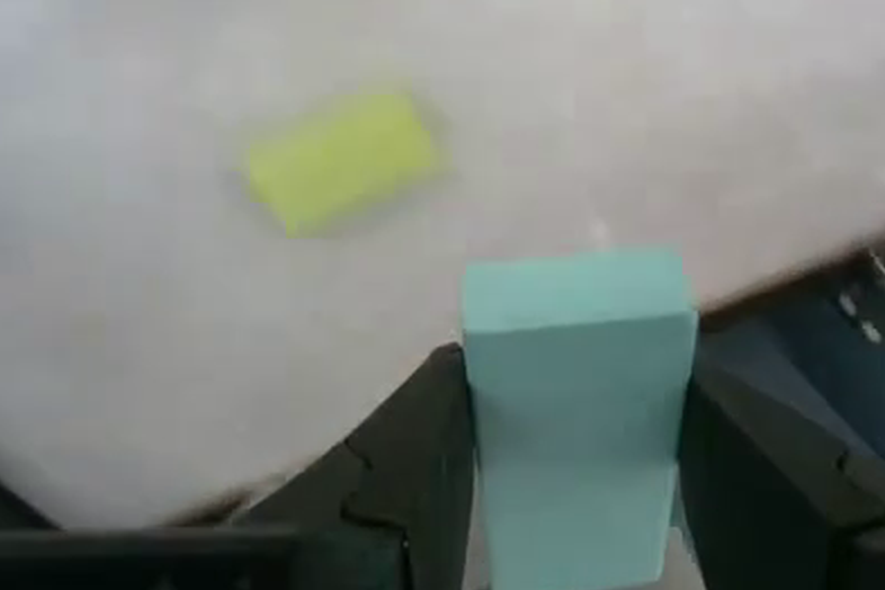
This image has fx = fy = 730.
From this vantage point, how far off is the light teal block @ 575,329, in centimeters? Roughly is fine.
The light teal block @ 575,329 sits about 9 cm away.

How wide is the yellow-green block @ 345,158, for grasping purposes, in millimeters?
I'd estimate 39 mm.

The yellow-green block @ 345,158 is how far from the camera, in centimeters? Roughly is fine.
About 25 cm from the camera.

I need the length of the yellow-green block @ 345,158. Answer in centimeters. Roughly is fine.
It's 7 cm long.

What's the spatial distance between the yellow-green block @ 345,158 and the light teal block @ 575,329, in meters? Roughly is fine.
They're about 0.18 m apart.

